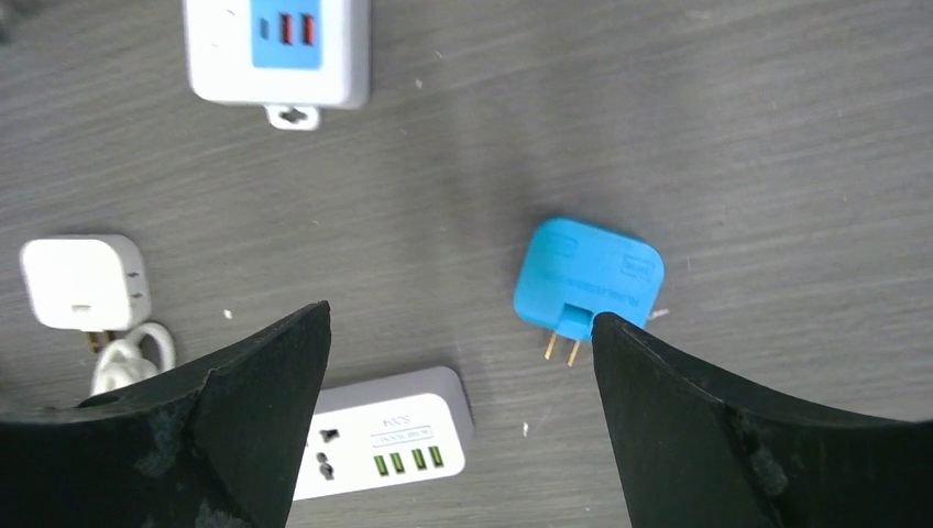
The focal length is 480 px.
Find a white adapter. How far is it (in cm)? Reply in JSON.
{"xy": [390, 433], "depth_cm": 24.8}
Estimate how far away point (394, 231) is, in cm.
25.4
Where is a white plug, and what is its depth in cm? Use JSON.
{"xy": [83, 270], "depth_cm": 26.9}
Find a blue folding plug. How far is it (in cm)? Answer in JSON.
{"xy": [591, 274], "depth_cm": 22.7}
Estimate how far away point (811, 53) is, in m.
0.208
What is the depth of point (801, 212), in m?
0.223
